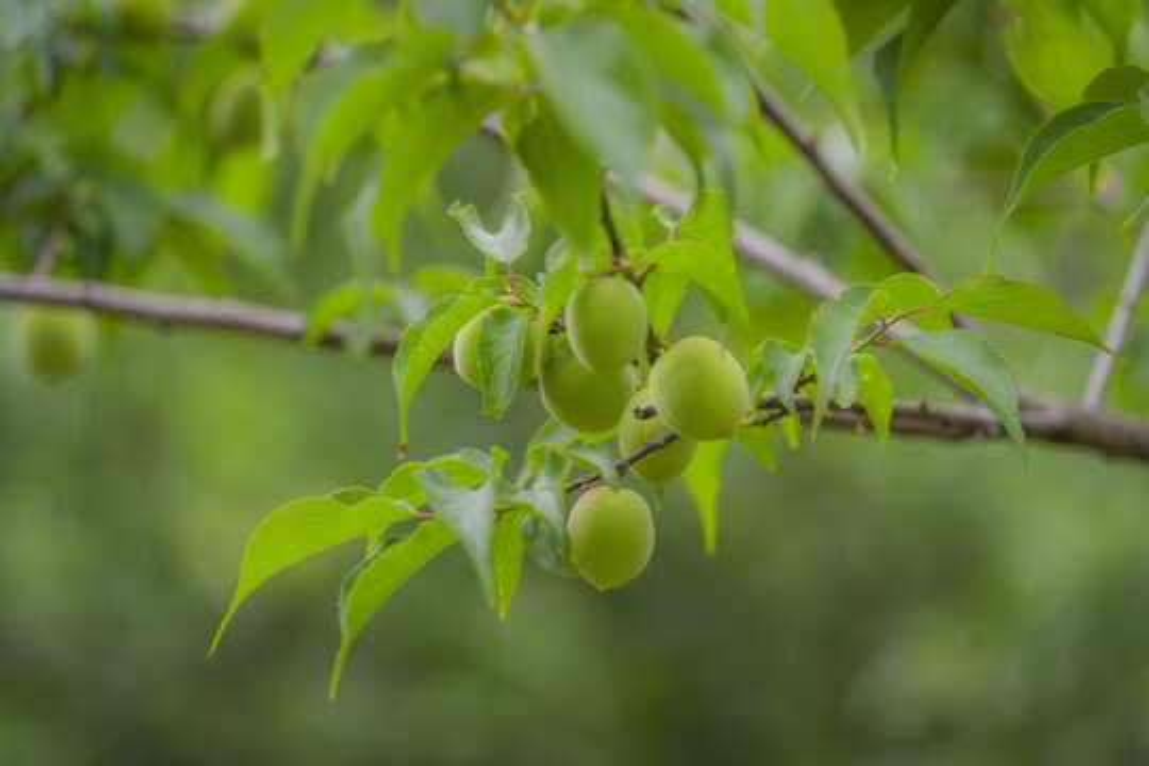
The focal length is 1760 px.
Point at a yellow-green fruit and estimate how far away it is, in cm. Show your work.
Location: (611, 537)
Endpoints: (607, 488), (609, 588)
Size in the image = √((609 - 607)² + (588 - 488)²) = 100 px
True size ≈ 3.3 cm
Distance = focal length × true size / size in the image = 1760 × 3.3 / 100 = 58.1 cm
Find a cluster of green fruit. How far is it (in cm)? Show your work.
Location: (618, 403)
Endpoints: (594, 277), (645, 567)
Size in the image = √((645 - 594)² + (567 - 277)²) = 294 px
True size ≈ 9.7 cm
Distance = focal length × true size / size in the image = 1760 × 9.7 / 294 = 58.1 cm
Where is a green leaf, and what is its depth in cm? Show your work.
Location: (356, 105)
Endpoints: (292, 245), (418, 35)
Size in the image = √((418 - 292)² + (245 - 35)²) = 245 px
True size ≈ 7.2 cm
Distance = focal length × true size / size in the image = 1760 × 7.2 / 245 = 51.7 cm
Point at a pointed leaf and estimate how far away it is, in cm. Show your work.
Location: (305, 539)
Endpoints: (211, 643), (384, 498)
Size in the image = √((384 - 211)² + (643 - 498)²) = 226 px
True size ≈ 7.1 cm
Distance = focal length × true size / size in the image = 1760 × 7.1 / 226 = 55.3 cm
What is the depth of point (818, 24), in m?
0.53
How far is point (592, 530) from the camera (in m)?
0.58
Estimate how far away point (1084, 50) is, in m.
0.66
